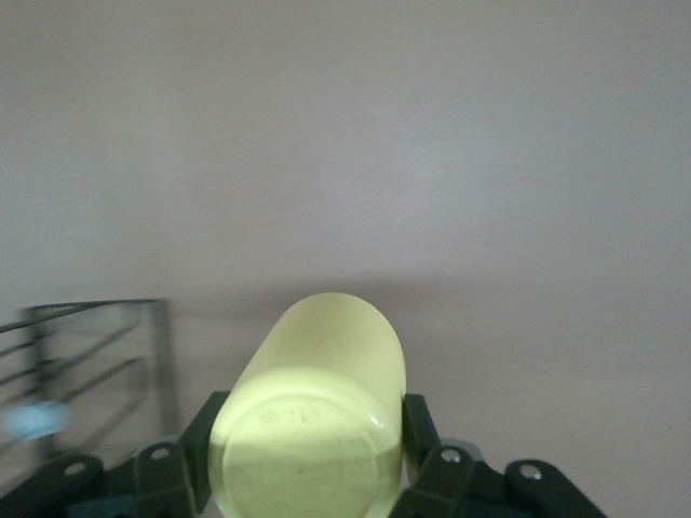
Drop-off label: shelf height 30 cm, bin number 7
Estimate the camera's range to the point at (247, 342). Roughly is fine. 38 cm
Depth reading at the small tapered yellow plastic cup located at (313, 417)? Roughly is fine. 12 cm
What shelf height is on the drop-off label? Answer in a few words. 30 cm
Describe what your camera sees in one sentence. A pale yellow cup is held between black gripper fingers with its base facing the camera, above a plain greyish surface with a blurry black wire rack and a light blue object at the left.
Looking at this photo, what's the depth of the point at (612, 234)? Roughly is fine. 35 cm
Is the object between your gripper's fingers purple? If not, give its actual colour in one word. Yellow
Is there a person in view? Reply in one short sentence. No, nobody is in view.
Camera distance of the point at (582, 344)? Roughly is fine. 36 cm
